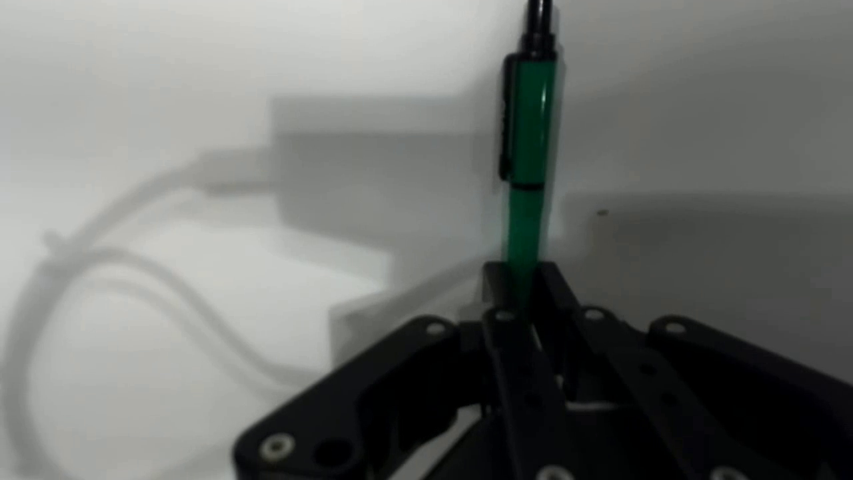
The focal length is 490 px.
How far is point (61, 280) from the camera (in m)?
0.171
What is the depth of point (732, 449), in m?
0.075
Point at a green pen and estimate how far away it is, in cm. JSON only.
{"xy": [528, 64], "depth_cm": 13.3}
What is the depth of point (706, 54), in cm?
14.6
